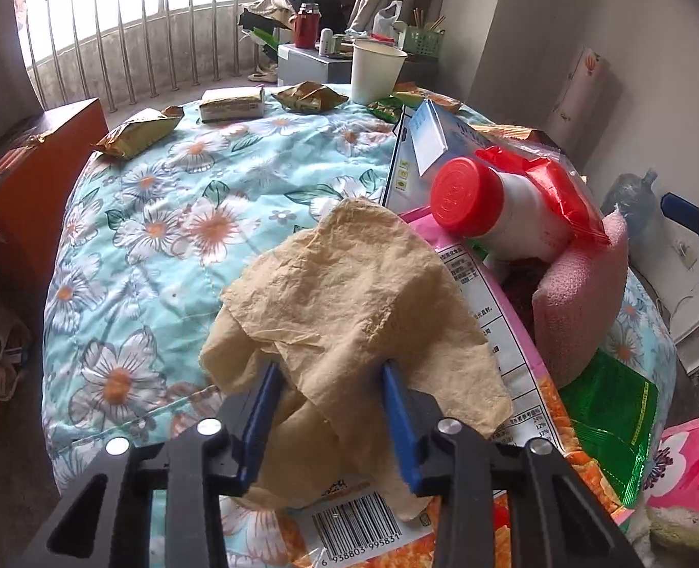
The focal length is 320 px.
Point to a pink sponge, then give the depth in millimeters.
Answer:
(580, 299), 132 millimeters

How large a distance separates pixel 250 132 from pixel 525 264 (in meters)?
0.269

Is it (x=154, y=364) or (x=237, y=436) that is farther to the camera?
(x=154, y=364)

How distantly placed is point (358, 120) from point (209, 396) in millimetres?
320

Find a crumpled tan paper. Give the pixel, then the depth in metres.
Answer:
(350,304), 0.121 metres

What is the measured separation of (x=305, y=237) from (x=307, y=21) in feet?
3.822

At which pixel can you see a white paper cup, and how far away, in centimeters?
[377,71], 33.2 centimeters

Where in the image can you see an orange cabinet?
(23, 181)

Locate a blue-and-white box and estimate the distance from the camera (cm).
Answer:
(424, 135), 21.1 cm

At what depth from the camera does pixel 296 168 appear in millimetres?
251

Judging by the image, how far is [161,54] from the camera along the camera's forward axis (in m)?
1.313

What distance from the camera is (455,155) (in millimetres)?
187

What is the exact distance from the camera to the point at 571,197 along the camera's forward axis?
0.136 metres

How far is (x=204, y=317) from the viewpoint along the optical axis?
0.542 ft

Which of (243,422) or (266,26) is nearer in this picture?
(243,422)

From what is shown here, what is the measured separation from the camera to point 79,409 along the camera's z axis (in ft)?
0.383

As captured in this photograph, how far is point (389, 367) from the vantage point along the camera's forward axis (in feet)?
0.352

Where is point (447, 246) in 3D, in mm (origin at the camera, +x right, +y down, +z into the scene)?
(51, -20, 159)

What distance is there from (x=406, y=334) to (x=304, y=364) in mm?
40

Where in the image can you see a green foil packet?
(610, 427)

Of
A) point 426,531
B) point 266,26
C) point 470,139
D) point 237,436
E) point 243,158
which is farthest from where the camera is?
point 266,26

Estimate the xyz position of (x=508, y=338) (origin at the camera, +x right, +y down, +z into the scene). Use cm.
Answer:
(7.7, 2.6, 13.7)

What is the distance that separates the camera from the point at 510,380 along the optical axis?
0.423ft
